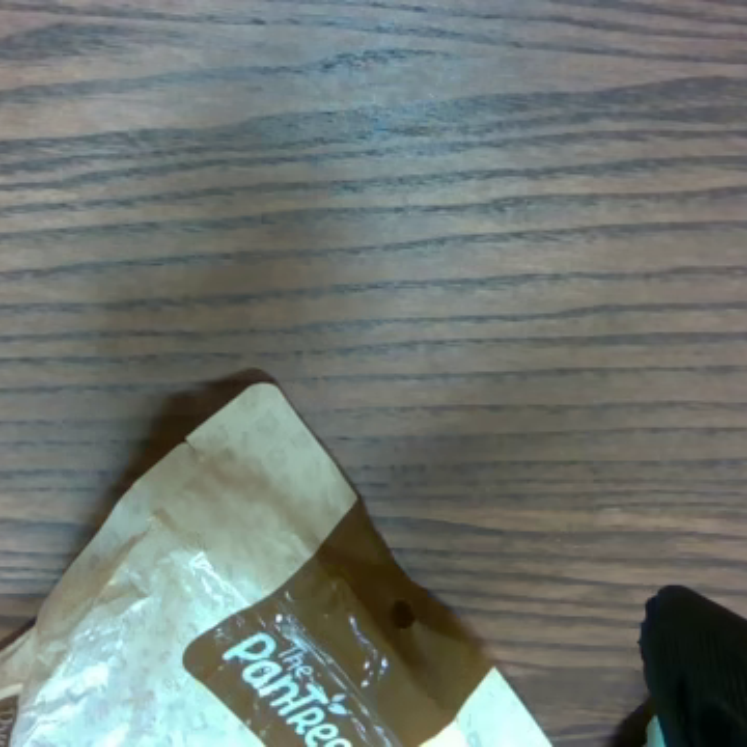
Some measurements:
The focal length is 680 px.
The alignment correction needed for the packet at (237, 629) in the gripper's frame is 21 mm to the left and 58 mm down.
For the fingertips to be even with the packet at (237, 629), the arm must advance 55 mm.
